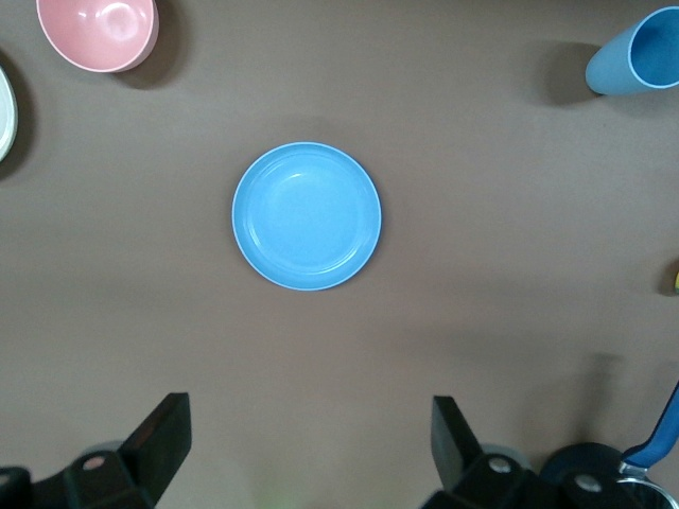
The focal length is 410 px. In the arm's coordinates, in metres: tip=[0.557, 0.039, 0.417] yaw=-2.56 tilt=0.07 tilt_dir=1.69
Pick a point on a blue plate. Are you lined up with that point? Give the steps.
Blue plate: pixel (308, 214)
Spot straight below the gripper: (340, 246)
Error right in the image ≈ -0.044 m
Error up in the image ≈ 0.044 m
Image right, in the arm's axes = (cos(yaw), sin(yaw)) = (cos(-2.56), sin(-2.56)) = (-0.836, -0.549)
Image up, in the arm's axes = (-sin(yaw), cos(yaw)) = (0.549, -0.836)
Move = error right × image right + error up × image up = -0.044 × (-0.836, -0.549) + 0.044 × (0.549, -0.836) = (0.061, -0.013) m
Target = tip + move = (0.557, 0.039) + (0.061, -0.013) = (0.618, 0.026) m
Length of the move = √(0.061² + (-0.013)²) = 0.062 m
Lined up (within 0.02 m)? 0.062 ≥ 0.02, so no
